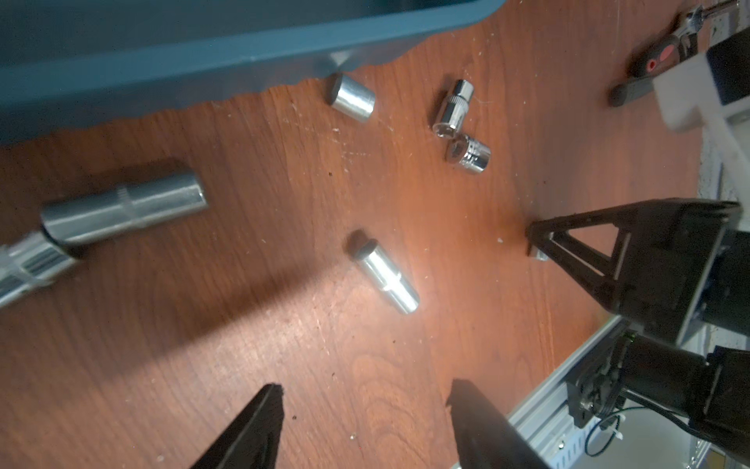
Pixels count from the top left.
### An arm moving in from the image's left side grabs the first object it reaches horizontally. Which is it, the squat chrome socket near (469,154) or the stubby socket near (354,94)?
the stubby socket

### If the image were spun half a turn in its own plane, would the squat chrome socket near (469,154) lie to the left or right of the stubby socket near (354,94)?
left

